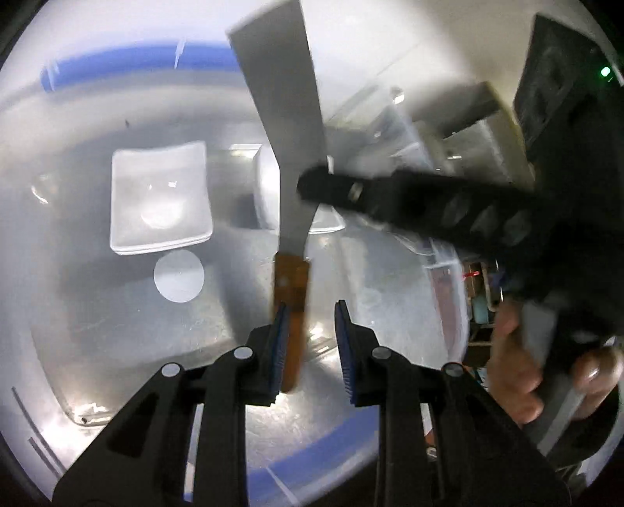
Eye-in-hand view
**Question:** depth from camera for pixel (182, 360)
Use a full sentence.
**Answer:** Pixel (182, 360) has a depth from the camera of 7.3 in.

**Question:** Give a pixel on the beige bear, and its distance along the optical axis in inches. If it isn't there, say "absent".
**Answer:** absent

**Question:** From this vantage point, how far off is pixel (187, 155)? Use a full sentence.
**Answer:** The photo places pixel (187, 155) at a depth of 7.1 in.

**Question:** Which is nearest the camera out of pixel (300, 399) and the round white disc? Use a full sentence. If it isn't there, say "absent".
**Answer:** In this photo, of pixel (300, 399) and the round white disc, the one closer to the camera is the round white disc.

